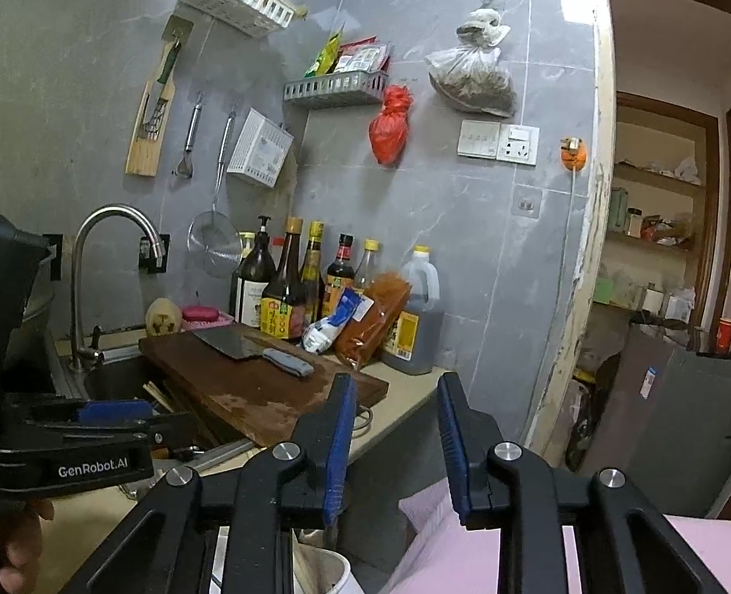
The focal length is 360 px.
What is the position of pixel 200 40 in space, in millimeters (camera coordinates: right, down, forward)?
(-369, -545, 564)

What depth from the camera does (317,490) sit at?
7.5cm

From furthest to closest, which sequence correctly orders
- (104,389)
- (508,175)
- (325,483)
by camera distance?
(508,175) > (104,389) > (325,483)

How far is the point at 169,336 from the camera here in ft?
1.934

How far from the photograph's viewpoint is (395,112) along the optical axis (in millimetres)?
716

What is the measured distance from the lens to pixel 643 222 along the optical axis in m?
1.472

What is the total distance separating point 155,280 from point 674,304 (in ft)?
6.923

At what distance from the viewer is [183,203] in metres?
0.681

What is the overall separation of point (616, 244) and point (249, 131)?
1867 millimetres

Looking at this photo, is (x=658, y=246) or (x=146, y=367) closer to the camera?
(x=146, y=367)

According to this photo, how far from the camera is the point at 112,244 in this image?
565mm

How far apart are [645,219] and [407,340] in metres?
1.702

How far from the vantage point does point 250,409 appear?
0.419 meters

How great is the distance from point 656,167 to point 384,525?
7.045ft

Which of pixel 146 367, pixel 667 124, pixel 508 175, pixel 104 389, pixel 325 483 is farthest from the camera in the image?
pixel 667 124

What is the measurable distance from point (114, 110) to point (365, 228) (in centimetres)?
62.5

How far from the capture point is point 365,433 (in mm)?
462

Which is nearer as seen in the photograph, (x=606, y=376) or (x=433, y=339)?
(x=433, y=339)

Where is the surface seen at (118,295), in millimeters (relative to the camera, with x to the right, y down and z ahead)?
(-503, -1, 602)

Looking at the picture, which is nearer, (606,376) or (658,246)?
(606,376)

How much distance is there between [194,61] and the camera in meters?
0.576

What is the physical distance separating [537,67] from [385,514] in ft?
3.862

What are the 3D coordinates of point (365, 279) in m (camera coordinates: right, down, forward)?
(0.001, -0.039, 0.823)
